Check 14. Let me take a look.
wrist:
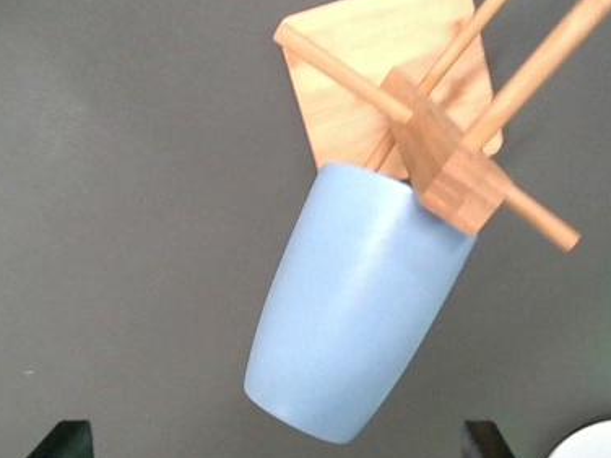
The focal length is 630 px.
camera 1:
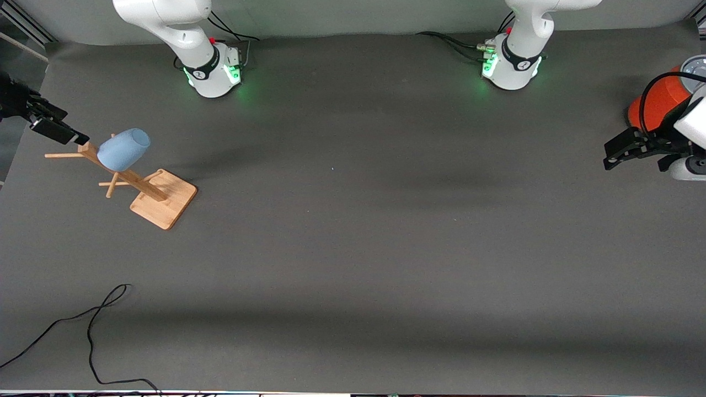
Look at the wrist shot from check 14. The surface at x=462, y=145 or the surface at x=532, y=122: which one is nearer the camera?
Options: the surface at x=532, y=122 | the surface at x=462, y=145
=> the surface at x=462, y=145
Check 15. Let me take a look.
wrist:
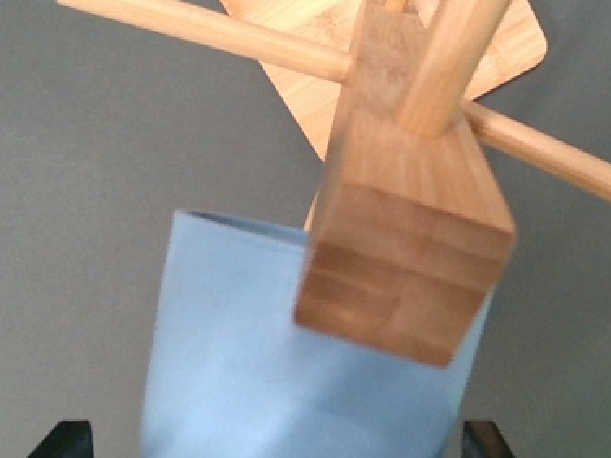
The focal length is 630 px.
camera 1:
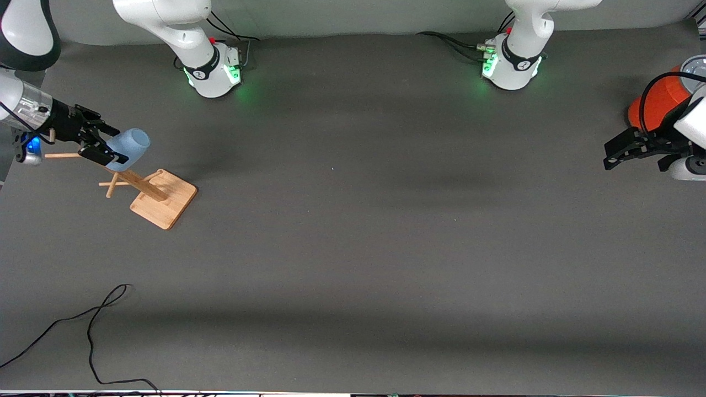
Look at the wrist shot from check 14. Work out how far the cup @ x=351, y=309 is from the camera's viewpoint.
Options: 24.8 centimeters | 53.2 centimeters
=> 24.8 centimeters
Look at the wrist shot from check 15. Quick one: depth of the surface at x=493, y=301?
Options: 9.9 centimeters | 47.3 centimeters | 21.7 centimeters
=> 47.3 centimeters
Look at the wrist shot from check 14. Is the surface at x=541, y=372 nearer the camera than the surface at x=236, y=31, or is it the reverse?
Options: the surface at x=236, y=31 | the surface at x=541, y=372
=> the surface at x=236, y=31
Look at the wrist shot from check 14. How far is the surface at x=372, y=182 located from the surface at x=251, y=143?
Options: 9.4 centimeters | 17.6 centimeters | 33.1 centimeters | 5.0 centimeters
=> 33.1 centimeters
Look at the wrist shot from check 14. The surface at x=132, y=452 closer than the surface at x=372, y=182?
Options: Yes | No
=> No
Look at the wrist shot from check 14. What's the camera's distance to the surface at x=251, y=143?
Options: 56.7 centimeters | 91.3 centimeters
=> 56.7 centimeters
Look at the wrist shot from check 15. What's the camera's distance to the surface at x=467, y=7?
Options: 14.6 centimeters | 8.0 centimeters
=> 8.0 centimeters
